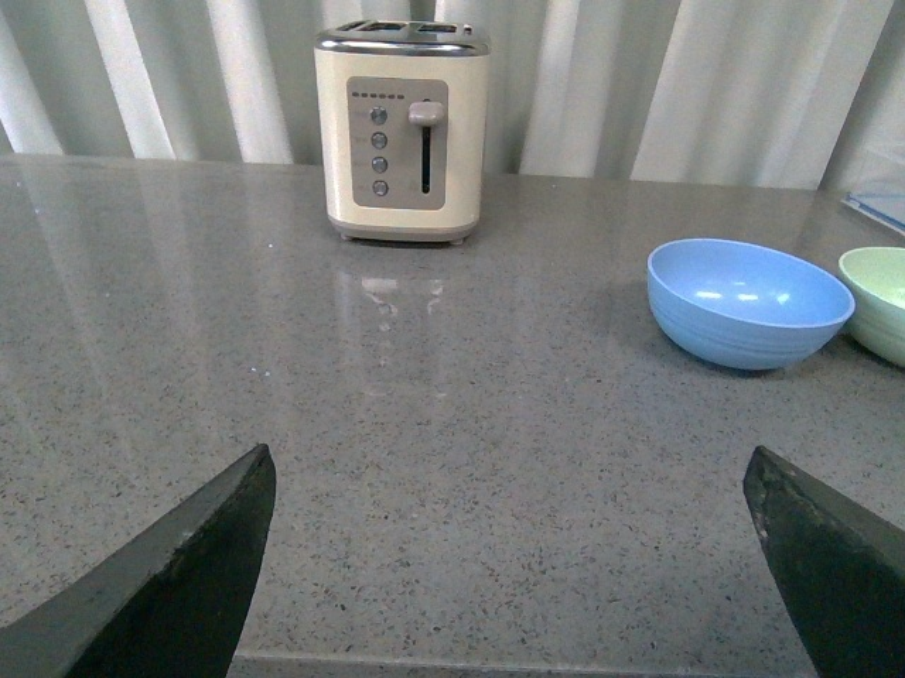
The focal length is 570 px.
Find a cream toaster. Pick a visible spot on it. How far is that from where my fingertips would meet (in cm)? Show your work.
Where the fingertips would meet: at (501, 466), depth ≈ 10.2 cm
Cream toaster: at (400, 84), depth ≈ 45.5 cm
Ahead = object depth − fingertip depth = 45.5 − 10.2 = 35.3 cm
Right of the fingertips ≈ -5.0 cm
Down from the fingertips ≈ -23.5 cm
Distance = √(ahead² + right² + down²) = √(35.3² + (-5.0)² + (-23.5)²) = 42.7 cm
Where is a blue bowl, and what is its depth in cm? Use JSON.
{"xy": [743, 304], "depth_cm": 43.4}
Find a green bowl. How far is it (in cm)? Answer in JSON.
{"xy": [871, 271], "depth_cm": 44.7}
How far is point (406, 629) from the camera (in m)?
0.223
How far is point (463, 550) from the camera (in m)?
0.255
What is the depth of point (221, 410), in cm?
33.5
